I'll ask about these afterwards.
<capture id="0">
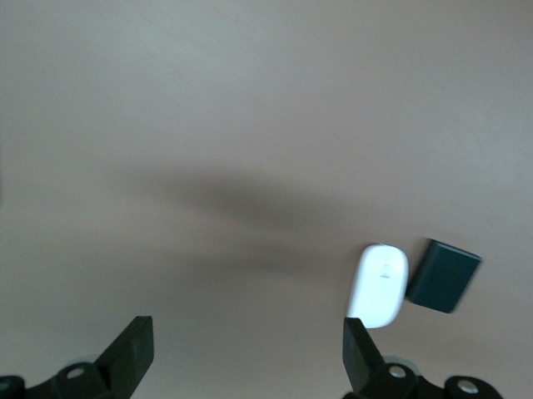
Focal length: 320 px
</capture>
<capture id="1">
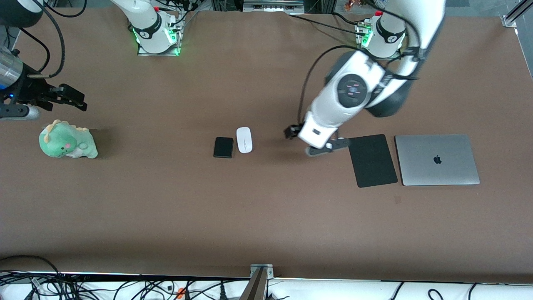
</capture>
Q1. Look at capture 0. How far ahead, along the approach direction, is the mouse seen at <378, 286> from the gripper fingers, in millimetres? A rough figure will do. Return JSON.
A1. {"estimate_mm": 209}

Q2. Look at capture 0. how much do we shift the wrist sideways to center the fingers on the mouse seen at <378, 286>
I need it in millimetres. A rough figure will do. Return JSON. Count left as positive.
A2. {"left_mm": -138}

